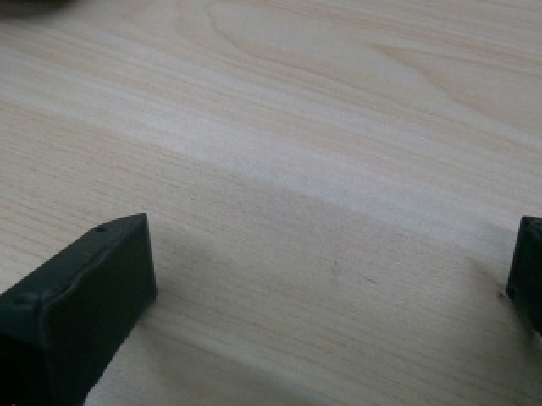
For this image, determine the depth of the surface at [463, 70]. Close to 13.3 cm.
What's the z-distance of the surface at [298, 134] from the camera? That's 12.3 cm.
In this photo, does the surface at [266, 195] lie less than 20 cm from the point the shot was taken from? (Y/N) Y
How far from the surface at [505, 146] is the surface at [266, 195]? approx 8.1 cm
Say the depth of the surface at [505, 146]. 11.7 cm, roughly.
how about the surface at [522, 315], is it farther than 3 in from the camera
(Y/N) Y
